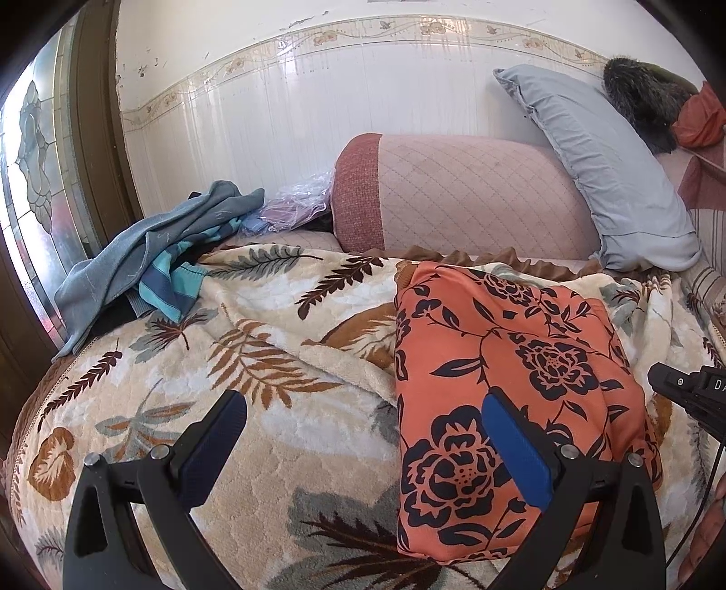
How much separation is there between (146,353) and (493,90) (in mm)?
966

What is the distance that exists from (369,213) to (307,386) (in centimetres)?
34.9

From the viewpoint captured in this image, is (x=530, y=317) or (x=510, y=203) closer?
(x=530, y=317)

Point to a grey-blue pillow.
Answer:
[604, 168]

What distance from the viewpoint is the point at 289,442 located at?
0.210 m

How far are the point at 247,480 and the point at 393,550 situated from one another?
123 mm

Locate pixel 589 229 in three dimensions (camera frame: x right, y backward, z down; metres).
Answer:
(0.462, -0.406, -0.168)

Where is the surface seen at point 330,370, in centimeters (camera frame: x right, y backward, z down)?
(-3.1, -26.2, 5.6)

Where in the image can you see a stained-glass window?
(31,182)

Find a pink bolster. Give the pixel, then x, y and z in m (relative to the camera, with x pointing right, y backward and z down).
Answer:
(454,199), at (0.166, -0.451, -0.201)

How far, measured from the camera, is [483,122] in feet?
1.919

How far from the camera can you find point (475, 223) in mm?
461

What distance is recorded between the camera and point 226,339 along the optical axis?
31.2 centimetres

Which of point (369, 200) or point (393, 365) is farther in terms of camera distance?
point (369, 200)

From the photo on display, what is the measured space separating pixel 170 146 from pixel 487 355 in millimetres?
1162

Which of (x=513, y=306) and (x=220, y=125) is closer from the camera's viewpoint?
(x=513, y=306)

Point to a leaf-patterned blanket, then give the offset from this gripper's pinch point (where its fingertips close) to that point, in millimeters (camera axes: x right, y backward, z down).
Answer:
(235,363), offset (-139, -149, 22)

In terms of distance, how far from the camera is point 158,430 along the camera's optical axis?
20.7 cm

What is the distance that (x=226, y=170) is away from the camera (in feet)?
2.532

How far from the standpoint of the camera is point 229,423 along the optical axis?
0.089 meters

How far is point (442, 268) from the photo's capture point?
10.95 inches
